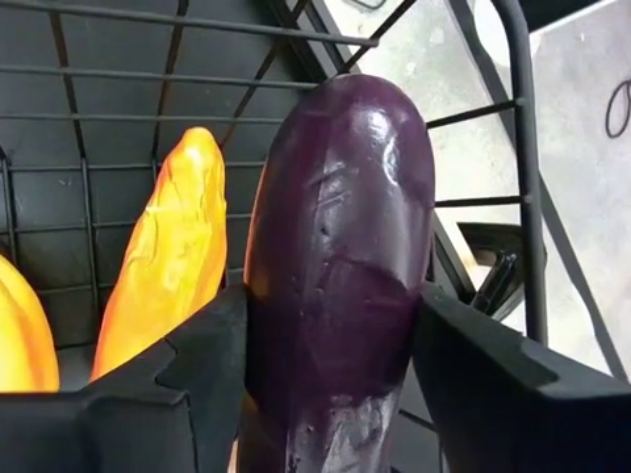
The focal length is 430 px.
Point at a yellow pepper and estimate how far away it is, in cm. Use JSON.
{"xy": [175, 255], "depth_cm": 16.2}
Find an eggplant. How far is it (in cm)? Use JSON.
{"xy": [339, 243], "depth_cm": 9.0}
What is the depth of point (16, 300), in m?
0.126
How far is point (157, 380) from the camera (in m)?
0.061
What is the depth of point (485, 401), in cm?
7.0
